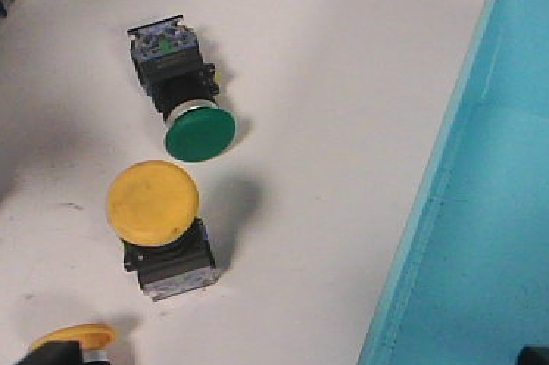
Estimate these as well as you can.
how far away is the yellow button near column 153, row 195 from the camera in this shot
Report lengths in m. 0.300 meters
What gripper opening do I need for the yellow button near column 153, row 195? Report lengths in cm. 3.7 centimeters
